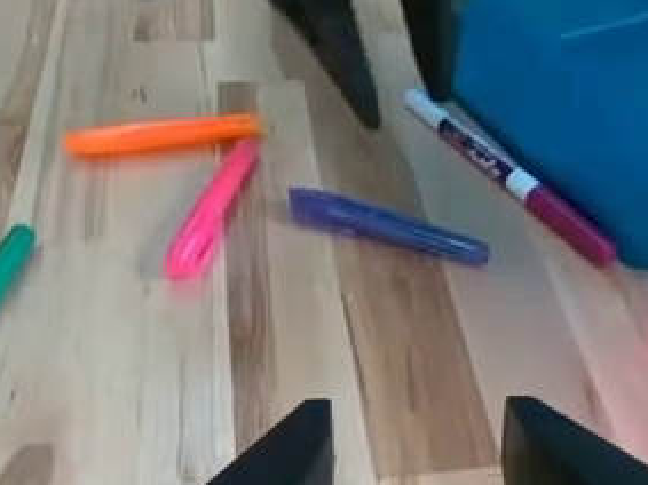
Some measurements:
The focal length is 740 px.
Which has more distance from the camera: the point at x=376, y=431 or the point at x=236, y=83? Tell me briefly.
The point at x=236, y=83 is more distant.
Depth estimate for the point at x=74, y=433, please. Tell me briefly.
The camera is 9.6 in from the point at x=74, y=433.
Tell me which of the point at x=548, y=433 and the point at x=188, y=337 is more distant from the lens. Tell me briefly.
The point at x=188, y=337 is deeper.
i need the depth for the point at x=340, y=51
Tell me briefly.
Close to 11.3 in.
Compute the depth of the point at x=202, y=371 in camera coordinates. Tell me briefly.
Somewhere near 10.4 in.
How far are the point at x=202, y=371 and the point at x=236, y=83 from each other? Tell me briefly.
I get 7.1 in.
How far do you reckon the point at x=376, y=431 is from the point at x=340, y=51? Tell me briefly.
5.6 in or so.
